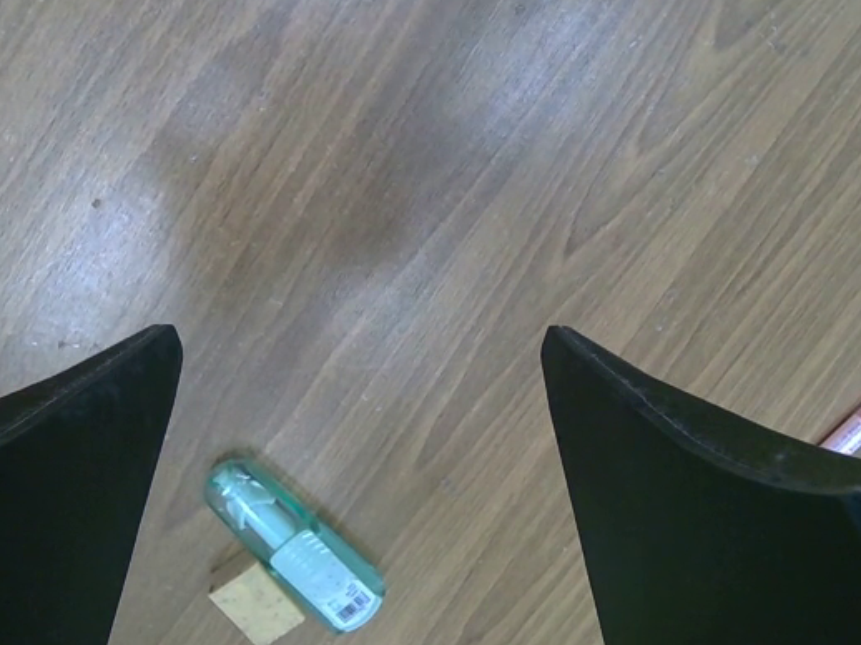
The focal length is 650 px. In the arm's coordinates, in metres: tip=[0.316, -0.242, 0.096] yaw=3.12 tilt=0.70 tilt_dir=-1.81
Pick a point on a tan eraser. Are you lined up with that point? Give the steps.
Tan eraser: pixel (243, 590)
Going straight down, the gripper lands at: (328, 269)
Error right in the image ≈ -0.033 m
Error up in the image ≈ -0.117 m
Image right, in the arm's axes = (cos(yaw), sin(yaw)) = (cos(3.12), sin(3.12)) = (-1.000, 0.022)
Image up, in the arm's axes = (-sin(yaw), cos(yaw)) = (-0.022, -1.000)
Move = error right × image right + error up × image up = -0.033 × (-1.000, 0.022) + (-0.117) × (-0.022, -1.000) = (0.036, 0.116) m
Goal = tip + move = (0.316, -0.242) + (0.036, 0.116) = (0.352, -0.126) m
Distance to move = √(0.036² + 0.116²) = 0.121 m
Lined up (within 0.02 m)? 0.121 ≥ 0.02, so no
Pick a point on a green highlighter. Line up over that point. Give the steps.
Green highlighter: pixel (309, 559)
Going straight down, the gripper lands at: (328, 269)
Error right in the image ≈ -0.010 m
Error up in the image ≈ -0.106 m
Image right, in the arm's axes = (cos(yaw), sin(yaw)) = (cos(3.12), sin(3.12)) = (-1.000, 0.022)
Image up, in the arm's axes = (-sin(yaw), cos(yaw)) = (-0.022, -1.000)
Move = error right × image right + error up × image up = -0.010 × (-1.000, 0.022) + (-0.106) × (-0.022, -1.000) = (0.012, 0.106) m
Goal = tip + move = (0.316, -0.242) + (0.012, 0.106) = (0.328, -0.136) m
Distance to move = √(0.012² + 0.106²) = 0.107 m
Lined up before the move (within 0.02 m)? 0.107 ≥ 0.02, so no
